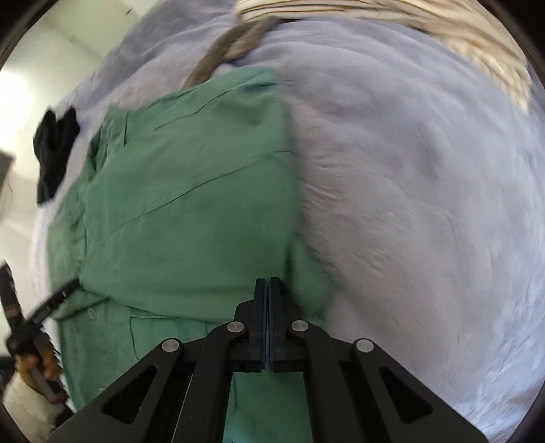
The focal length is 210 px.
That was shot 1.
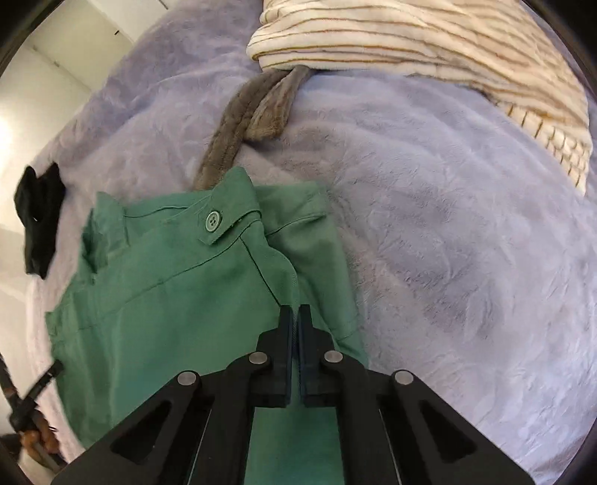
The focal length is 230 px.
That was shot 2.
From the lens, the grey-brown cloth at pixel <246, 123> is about 7.8in away.
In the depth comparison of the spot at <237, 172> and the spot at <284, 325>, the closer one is the spot at <284, 325>.
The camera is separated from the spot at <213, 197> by 6.4in.
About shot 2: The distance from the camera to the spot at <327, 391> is 2.6in.
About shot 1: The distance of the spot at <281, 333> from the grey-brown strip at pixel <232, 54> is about 11.4in.
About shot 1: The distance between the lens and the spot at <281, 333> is 2.9in.
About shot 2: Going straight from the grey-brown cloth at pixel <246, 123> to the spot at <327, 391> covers 8.9in.
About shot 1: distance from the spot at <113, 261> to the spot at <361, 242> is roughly 8.3in
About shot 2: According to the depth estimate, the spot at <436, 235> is 5.3in from the camera.
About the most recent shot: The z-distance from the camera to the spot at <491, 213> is 4.9in.
